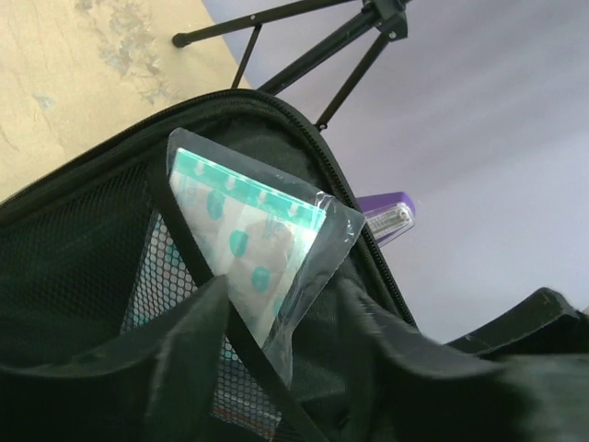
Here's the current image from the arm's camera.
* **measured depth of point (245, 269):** 15 centimetres
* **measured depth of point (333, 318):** 16 centimetres
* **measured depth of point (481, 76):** 49 centimetres
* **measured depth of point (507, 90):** 48 centimetres
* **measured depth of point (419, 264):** 67 centimetres
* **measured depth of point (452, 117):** 53 centimetres
